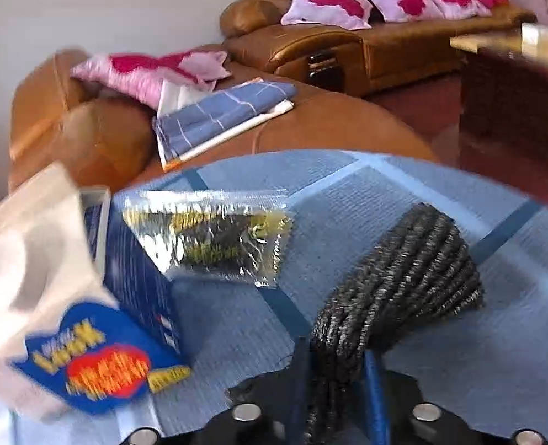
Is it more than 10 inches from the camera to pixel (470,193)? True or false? false
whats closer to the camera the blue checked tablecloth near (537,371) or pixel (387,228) the blue checked tablecloth near (537,371)
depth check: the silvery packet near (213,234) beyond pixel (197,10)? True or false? false
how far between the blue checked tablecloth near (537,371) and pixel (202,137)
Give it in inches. around 33 inches
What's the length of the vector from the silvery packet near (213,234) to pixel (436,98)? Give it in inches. around 71 inches
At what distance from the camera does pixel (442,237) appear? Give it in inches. around 4 inches
